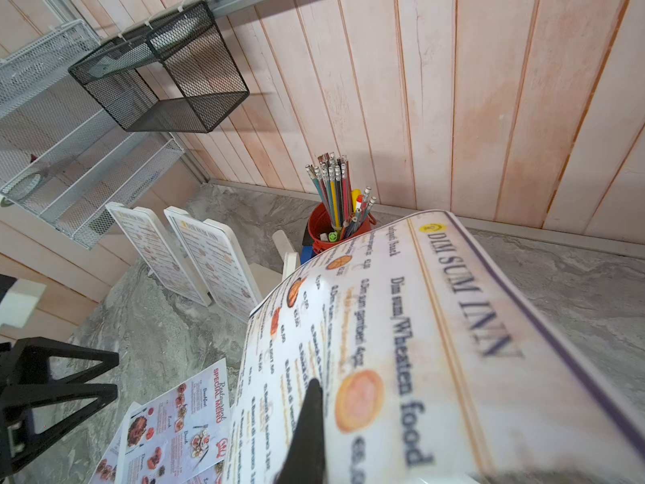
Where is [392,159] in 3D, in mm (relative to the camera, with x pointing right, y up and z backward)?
(127, 141, -487)

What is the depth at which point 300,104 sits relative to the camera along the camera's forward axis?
506 mm

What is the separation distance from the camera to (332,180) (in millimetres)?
384

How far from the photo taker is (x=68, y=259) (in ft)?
2.295

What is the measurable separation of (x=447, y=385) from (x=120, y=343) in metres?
0.761

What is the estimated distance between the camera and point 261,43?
1.484ft

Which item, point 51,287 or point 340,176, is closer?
point 340,176

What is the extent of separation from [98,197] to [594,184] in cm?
96.8

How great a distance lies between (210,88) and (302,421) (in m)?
0.649

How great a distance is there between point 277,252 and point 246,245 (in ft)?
0.309

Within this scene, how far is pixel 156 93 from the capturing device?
66.8cm

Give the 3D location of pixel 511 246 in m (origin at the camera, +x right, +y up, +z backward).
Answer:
(0.294, -0.006, -0.416)

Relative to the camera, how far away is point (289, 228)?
2.059 feet

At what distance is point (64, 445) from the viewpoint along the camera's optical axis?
0.516 m

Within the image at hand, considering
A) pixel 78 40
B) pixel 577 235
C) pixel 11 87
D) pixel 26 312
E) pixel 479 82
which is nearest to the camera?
pixel 26 312

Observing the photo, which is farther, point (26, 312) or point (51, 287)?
point (51, 287)

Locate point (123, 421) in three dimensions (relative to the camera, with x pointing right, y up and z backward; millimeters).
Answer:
(-363, -306, -499)

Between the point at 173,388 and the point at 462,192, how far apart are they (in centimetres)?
61.1

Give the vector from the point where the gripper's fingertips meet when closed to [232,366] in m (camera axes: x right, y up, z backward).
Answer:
(-0.160, -0.154, -0.385)

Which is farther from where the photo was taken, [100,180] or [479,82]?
[100,180]

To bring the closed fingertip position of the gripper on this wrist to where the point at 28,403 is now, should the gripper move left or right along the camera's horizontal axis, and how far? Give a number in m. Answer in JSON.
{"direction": "left", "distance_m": 0.245}

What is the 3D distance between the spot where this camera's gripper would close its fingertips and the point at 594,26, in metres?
0.381

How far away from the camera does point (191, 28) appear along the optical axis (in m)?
0.385

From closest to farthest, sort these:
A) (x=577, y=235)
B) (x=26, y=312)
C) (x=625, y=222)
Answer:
(x=26, y=312) < (x=625, y=222) < (x=577, y=235)

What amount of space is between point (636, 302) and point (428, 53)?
0.383 meters

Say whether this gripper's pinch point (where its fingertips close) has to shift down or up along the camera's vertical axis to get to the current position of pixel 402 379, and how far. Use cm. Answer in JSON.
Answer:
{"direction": "up", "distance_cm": 1.8}

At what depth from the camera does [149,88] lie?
658 millimetres
